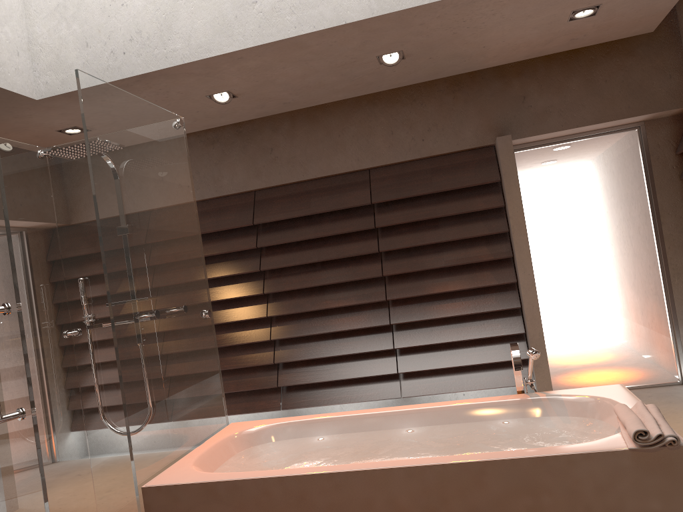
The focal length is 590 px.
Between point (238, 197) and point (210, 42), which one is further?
point (238, 197)

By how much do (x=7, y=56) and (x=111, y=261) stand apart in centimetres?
172

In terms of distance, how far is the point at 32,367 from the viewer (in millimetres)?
3094

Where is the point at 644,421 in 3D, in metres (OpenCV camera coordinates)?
(1.06, 0.58, 2.07)

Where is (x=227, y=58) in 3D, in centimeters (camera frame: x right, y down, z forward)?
(-64, -110, 330)

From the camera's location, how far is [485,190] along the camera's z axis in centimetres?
446

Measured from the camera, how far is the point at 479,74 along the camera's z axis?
446 centimetres

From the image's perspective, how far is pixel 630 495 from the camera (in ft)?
6.43

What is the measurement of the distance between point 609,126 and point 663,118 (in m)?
0.39

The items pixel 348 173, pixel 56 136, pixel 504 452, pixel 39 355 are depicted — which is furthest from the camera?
pixel 348 173

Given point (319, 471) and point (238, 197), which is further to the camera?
point (238, 197)

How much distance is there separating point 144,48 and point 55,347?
1747 mm

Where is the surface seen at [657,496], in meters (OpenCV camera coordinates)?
(1.04, 0.79, 1.94)

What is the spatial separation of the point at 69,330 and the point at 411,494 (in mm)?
2271

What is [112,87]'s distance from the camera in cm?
262

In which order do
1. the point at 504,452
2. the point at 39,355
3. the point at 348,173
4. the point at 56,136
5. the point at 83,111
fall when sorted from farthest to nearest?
the point at 348,173
the point at 56,136
the point at 39,355
the point at 83,111
the point at 504,452

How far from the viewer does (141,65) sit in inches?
132

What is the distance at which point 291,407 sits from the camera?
4.74 meters

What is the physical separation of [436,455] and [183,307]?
140 centimetres

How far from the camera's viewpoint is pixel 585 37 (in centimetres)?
388

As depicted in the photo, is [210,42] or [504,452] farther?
[210,42]

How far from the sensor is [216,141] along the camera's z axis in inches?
194

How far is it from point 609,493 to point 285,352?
3.11 m
